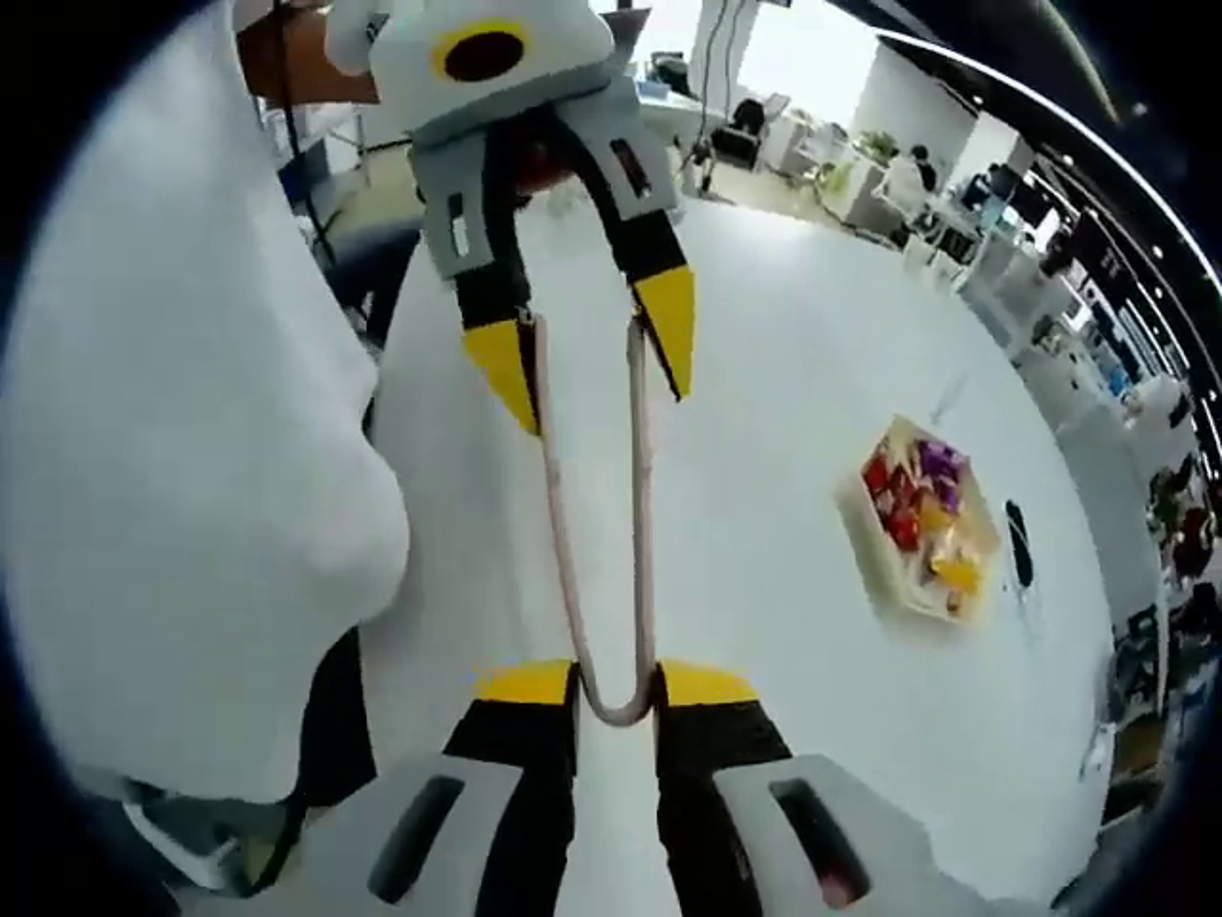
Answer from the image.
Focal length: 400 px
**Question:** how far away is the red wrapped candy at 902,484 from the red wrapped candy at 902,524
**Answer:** 4.3 cm or so.

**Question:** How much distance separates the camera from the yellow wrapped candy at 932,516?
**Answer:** 27.4 cm.

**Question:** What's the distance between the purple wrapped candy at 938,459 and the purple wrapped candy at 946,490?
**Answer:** Just about 3.2 cm.

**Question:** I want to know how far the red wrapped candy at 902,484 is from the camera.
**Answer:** 29.8 cm or so.

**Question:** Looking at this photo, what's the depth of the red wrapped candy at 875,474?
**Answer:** Maybe 29.3 cm.

